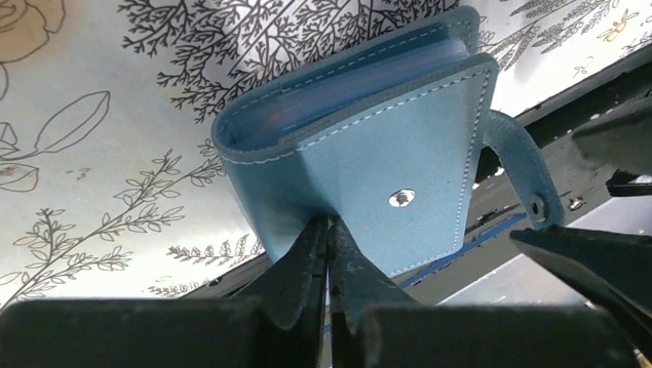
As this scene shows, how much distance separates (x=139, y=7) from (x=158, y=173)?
4.6 cm

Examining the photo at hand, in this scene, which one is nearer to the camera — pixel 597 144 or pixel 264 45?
pixel 264 45

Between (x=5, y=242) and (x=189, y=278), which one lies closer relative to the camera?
(x=5, y=242)

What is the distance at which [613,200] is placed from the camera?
12.70 inches

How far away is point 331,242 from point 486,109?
54mm

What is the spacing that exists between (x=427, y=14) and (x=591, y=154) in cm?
7.8

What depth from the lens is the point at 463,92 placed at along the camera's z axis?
10.8 centimetres

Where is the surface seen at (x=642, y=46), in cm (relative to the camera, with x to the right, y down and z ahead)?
(13.7, -5.9, 18.5)

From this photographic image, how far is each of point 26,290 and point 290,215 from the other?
0.253 ft

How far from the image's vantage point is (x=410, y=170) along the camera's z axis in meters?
0.127

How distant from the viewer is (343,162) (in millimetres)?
114

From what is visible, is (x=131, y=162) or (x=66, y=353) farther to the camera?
(x=131, y=162)

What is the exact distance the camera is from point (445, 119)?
114mm

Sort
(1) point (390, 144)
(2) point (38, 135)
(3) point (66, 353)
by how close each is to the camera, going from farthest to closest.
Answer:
(1) point (390, 144) > (2) point (38, 135) > (3) point (66, 353)

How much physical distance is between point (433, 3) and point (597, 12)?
7.8 centimetres

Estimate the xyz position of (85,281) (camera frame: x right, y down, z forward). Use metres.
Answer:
(-0.072, 0.029, 0.133)

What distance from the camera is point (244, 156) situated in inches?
4.09

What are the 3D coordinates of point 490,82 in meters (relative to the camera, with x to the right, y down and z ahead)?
(0.041, -0.025, 0.108)

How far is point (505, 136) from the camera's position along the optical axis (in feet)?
0.470

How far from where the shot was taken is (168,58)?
95 mm

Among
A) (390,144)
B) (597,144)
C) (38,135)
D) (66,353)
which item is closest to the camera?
(66,353)

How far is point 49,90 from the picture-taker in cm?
8.8
